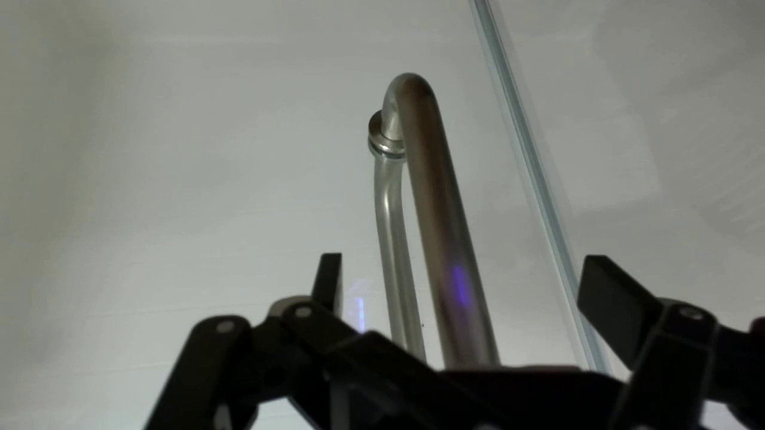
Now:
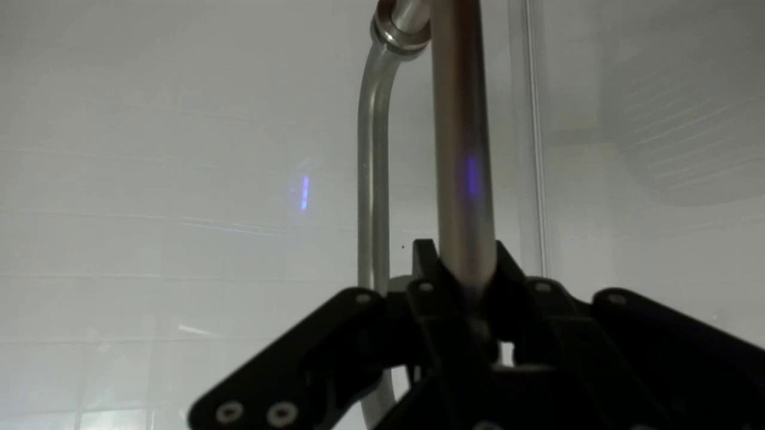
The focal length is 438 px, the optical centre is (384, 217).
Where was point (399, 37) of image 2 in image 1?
[392, 145]
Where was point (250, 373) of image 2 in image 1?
on the gripper
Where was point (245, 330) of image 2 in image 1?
out of view
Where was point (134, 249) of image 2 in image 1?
hidden
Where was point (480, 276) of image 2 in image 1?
moved
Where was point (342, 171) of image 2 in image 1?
hidden
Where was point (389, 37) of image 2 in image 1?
[384, 147]
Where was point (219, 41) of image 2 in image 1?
[277, 192]
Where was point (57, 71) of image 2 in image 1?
[149, 244]
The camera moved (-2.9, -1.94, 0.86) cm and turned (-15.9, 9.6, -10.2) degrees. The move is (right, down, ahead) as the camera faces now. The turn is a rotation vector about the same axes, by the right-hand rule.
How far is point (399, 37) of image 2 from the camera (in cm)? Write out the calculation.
In image 1: (392, 145)
Lens distortion: small
Corrected for the turn = (392, 145) rotated by (15.9, -9.6, 10.2) degrees = (341, 6)
Parallax in x = 341 - 399 = -58 px
Pixels from centre = 341 - 384 = -43 px
Depth = (focal length * move right - pixels from centre * move ahead) / parallax = (438 * (-2.9) - (-43) * 0.86) / (-58) = (-1270.2 - (-36.98)) / (-58) = -1233.22 / (-58) = 21.3 cm
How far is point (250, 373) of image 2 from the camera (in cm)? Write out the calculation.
In image 1: it moves with the camera, so can't triangulate
Depth ~ 9.2 cm
